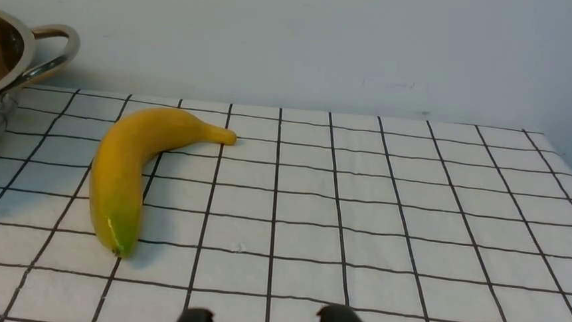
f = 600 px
[INFO] depth to the point at (226, 70): 572 millimeters
[INFO] nearer of the point at (10, 81) and the point at (404, 162): The point at (10, 81)
[INFO] the point at (274, 253) camera range: 398 millimeters
[INFO] the point at (36, 265) distance to camera: 359 millimeters
[INFO] distance camera to the point at (442, 141): 570 millimeters
[INFO] the point at (10, 81)–the point at (36, 265) distance: 131 millimeters
